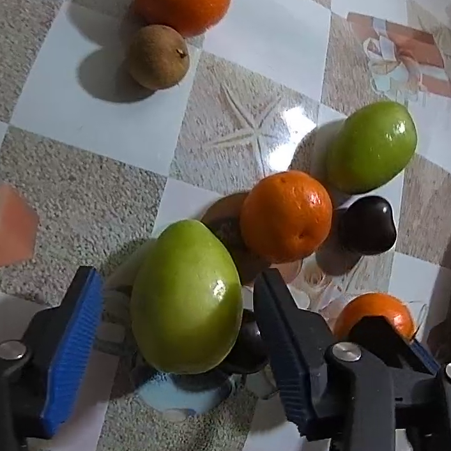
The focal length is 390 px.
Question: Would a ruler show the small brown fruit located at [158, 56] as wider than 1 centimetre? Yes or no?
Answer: yes

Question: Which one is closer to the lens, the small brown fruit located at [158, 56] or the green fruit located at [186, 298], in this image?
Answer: green fruit

